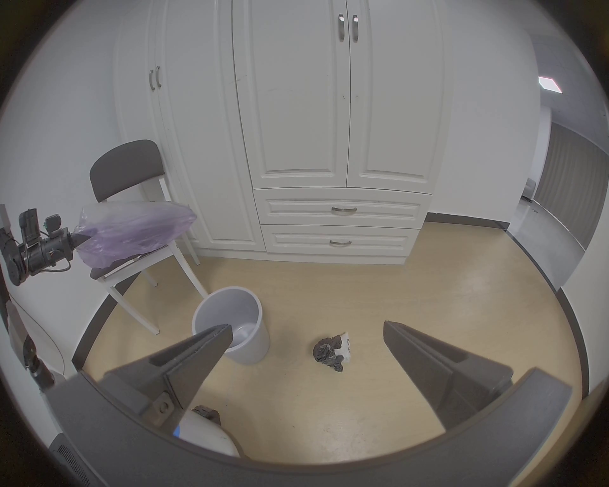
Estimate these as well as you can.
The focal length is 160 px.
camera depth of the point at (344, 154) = 21.9in
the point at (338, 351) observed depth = 18.6in
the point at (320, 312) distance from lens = 27.2in
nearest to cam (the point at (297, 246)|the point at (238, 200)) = the point at (238, 200)
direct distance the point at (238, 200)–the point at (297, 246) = 14.7in
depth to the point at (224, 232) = 33.7in
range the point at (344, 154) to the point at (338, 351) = 27.2in
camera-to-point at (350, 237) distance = 31.1in
